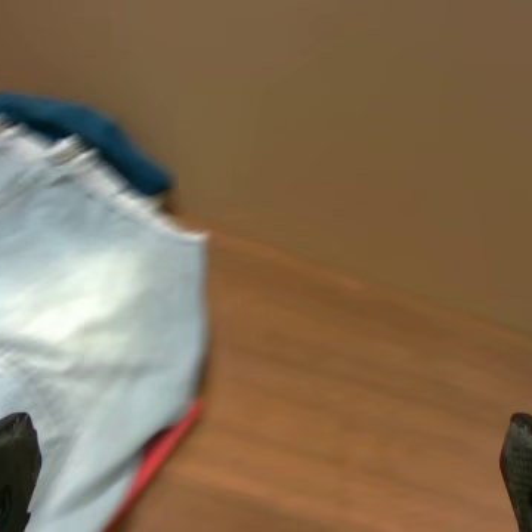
Query: Compute the distance along the gripper's forward axis from the finger tips to the denim at (x=2, y=288).
(1) 34 cm
(2) 21 cm
Result: 2
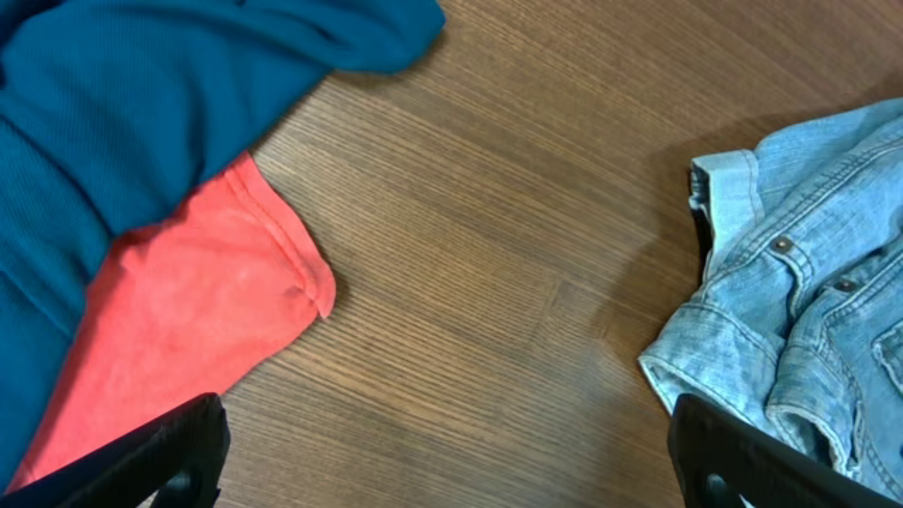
Query: Compute the distance along the gripper's forward axis from the finger tips to the denim at (x=779, y=345).
(1) 12 cm
(2) 5 cm
(3) 8 cm
Result: 1
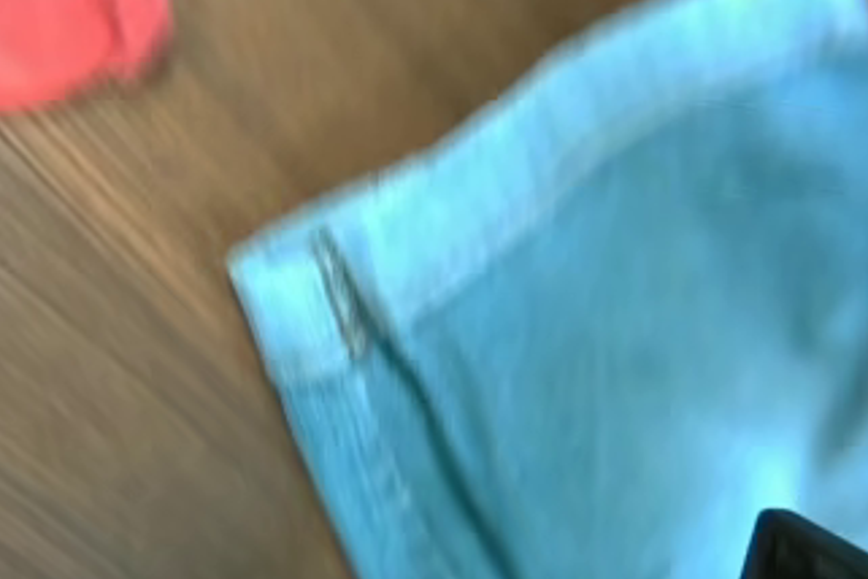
Query: Compute the distance along the gripper's forward axis from the finger tips to the denim at (x=507, y=428).
(1) 27 cm
(2) 59 cm
(3) 13 cm
Result: 3
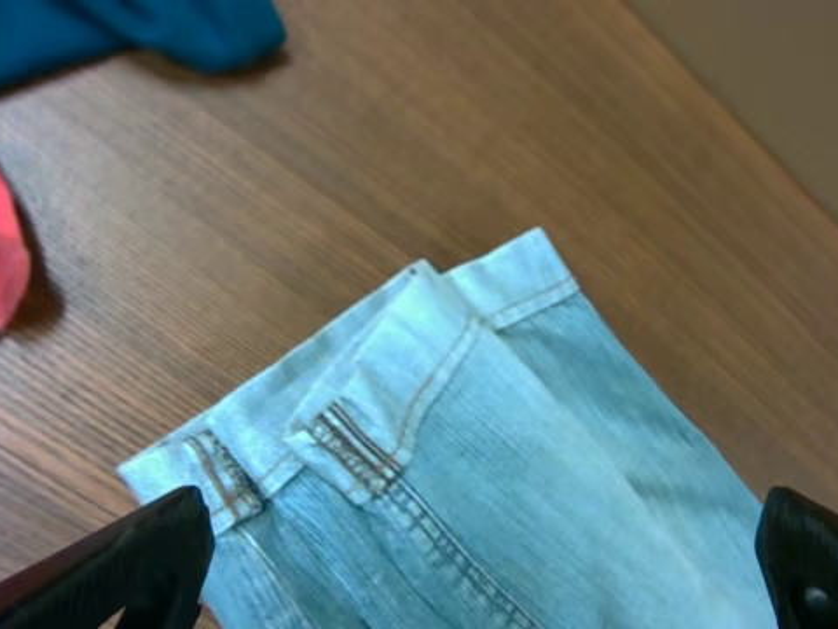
Query: Compute the distance along the gripper's forward axis from the finger tips to the denim at (x=456, y=474).
(1) 8 cm
(2) 5 cm
(3) 24 cm
(4) 14 cm
Result: 1
